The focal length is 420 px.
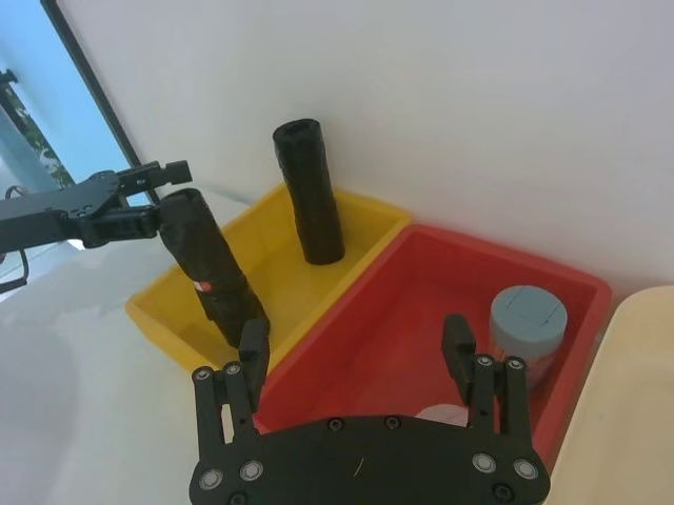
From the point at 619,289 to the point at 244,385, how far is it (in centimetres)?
31.9

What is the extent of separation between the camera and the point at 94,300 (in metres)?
0.489

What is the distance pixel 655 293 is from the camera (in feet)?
0.945

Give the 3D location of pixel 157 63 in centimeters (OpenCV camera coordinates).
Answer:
(-23.5, -24.4, 53.0)

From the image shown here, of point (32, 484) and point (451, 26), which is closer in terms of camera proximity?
point (451, 26)

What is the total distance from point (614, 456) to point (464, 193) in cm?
22.8

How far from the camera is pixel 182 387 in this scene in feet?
1.255

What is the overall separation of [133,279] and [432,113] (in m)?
0.395

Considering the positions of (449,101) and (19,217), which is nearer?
(19,217)

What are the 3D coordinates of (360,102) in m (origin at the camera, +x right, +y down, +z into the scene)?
(0.020, -0.139, 0.382)

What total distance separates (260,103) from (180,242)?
0.722 feet

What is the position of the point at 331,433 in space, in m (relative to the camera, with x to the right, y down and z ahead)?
(-0.002, 0.051, 0.115)

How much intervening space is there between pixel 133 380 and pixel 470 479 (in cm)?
38.2

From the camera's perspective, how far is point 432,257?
39.7cm

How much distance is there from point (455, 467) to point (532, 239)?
29.3 cm

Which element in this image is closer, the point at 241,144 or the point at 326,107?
the point at 326,107

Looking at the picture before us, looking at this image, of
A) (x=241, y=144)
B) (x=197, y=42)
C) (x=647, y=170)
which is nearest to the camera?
(x=647, y=170)

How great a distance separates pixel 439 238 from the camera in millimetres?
380

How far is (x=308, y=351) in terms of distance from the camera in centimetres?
31.4

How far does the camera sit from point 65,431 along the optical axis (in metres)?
0.375

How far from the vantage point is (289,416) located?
317 millimetres

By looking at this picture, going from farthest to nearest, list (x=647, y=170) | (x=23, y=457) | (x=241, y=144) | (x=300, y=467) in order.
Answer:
(x=241, y=144)
(x=23, y=457)
(x=647, y=170)
(x=300, y=467)

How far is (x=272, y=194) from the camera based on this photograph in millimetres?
484
